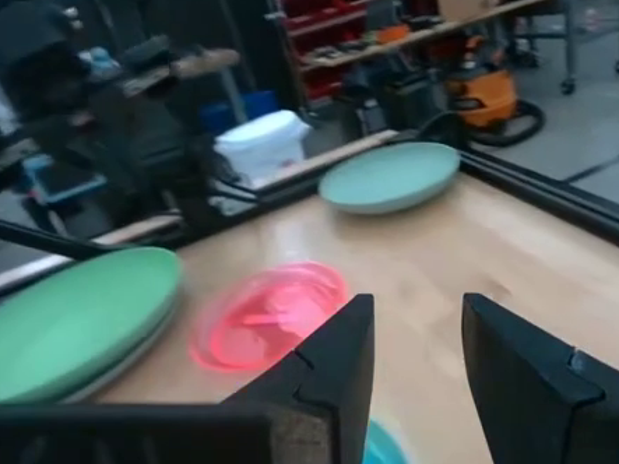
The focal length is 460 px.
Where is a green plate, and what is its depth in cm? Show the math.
Pixel: (396, 175)
Edges: (320, 192), (459, 165)
Span in pixels = √((459 − 320)² + (192 − 165)²) = 142 px
Actual span ≈ 19.2 cm
Distance = focal length × actual span ÷ span in pixels = 460 × 19.2 ÷ 142 = 62.2 cm
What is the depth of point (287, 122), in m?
2.375
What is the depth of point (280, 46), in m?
4.015
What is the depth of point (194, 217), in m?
0.657
